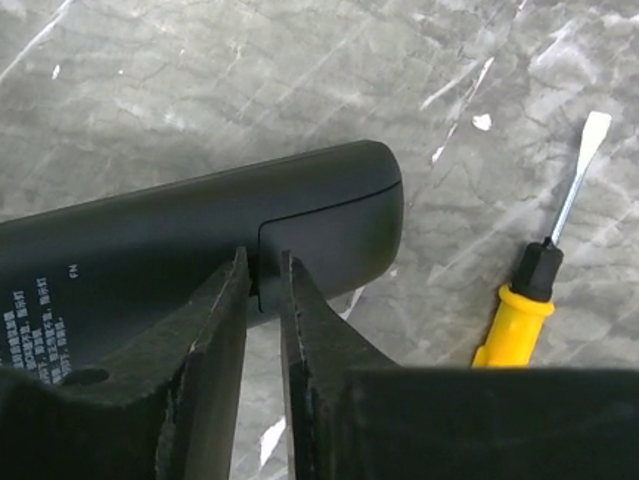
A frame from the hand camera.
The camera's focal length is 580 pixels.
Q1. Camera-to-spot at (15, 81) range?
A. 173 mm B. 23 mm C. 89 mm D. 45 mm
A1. A

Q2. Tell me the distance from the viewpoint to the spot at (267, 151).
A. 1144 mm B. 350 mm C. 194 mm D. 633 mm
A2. C

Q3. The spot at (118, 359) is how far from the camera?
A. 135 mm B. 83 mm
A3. B

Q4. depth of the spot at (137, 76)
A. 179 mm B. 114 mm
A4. A

